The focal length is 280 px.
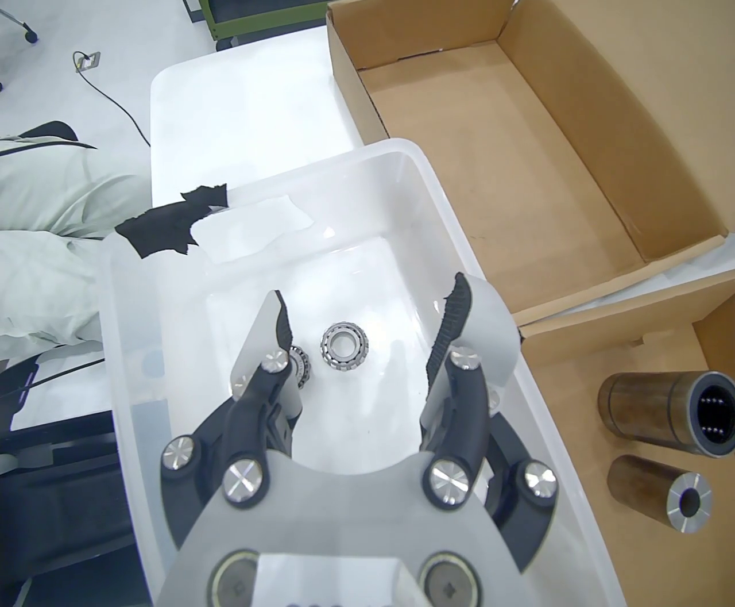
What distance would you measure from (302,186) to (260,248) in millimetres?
70

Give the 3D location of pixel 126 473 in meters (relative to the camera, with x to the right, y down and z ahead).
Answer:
(-0.106, 0.083, 0.117)

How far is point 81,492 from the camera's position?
0.413 m

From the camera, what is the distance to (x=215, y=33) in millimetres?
978

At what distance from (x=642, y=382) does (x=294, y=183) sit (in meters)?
0.262

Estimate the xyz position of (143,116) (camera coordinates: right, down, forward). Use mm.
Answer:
(-839, -677, 1008)

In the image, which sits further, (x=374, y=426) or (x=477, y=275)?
(x=374, y=426)

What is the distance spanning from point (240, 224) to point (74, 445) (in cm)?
61.9

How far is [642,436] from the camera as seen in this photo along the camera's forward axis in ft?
0.550

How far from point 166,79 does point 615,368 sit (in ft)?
1.781

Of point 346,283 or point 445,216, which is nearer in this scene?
point 445,216

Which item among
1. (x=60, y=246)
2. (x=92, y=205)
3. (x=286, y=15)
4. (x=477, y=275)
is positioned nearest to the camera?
(x=477, y=275)

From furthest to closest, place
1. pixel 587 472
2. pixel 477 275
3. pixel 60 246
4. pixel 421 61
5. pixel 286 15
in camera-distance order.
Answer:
pixel 286 15
pixel 60 246
pixel 421 61
pixel 587 472
pixel 477 275

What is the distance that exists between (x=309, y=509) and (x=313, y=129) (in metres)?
0.313

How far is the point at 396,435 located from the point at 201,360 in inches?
6.52

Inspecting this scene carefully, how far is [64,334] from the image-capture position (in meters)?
0.384

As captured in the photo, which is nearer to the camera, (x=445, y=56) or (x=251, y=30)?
(x=445, y=56)

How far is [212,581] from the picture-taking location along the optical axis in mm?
43

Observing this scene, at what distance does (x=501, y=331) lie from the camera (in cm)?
9.1

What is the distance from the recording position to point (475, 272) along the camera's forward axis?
13.7cm

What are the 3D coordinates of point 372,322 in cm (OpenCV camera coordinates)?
(1.0, 2.5, 22.7)

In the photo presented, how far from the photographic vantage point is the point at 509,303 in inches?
8.74

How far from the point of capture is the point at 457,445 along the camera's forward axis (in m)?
0.063
